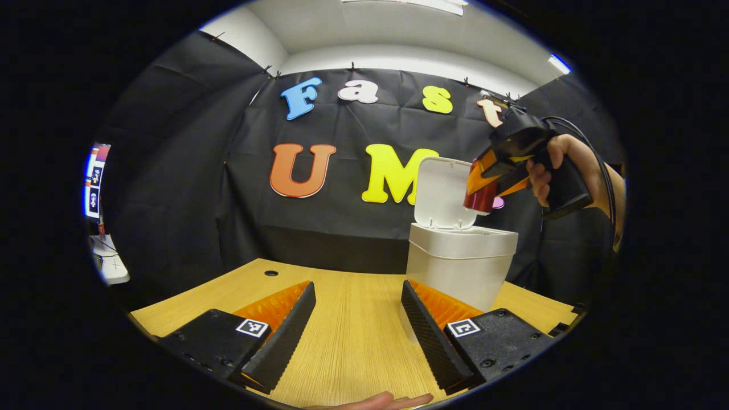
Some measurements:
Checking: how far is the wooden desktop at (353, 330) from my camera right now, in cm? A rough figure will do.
30 cm

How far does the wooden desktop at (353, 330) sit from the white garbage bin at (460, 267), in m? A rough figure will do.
0.26 m

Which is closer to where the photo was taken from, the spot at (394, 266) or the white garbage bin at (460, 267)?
the white garbage bin at (460, 267)

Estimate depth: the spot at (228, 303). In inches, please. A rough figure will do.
11 in

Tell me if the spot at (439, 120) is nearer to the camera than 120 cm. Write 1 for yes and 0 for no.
1

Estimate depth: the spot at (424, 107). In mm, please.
803 mm

